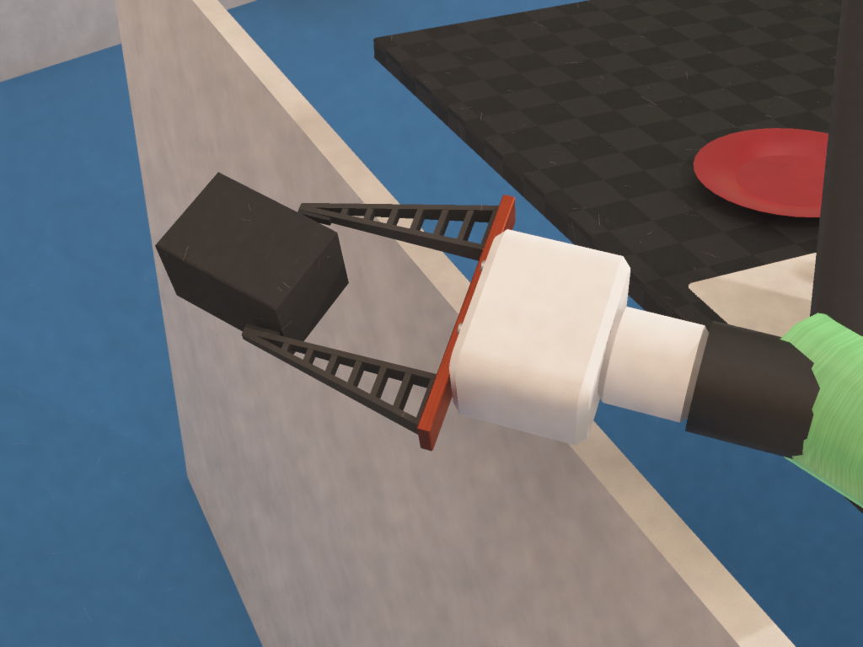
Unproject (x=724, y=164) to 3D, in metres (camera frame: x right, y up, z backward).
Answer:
(0.298, 0.162, -1.382)

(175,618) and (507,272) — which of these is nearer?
(507,272)

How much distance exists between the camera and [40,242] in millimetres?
2565

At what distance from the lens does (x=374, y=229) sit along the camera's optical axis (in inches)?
25.51

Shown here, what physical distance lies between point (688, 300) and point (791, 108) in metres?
0.438

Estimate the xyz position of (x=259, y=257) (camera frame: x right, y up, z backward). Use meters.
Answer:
(-0.078, 0.030, -0.618)

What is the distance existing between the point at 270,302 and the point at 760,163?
902mm

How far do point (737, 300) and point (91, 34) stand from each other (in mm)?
2534

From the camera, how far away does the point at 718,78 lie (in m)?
1.591

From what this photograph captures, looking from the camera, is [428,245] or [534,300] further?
[428,245]

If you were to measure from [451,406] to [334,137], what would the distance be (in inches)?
9.69

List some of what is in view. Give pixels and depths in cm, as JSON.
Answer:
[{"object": "plate", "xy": [767, 169], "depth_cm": 138.2}]

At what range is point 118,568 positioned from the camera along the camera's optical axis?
5.937 feet

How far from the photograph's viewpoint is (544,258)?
602 millimetres

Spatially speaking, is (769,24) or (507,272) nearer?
(507,272)

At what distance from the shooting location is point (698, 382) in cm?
57.3

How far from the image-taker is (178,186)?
1.480m

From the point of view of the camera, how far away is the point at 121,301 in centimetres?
238.0
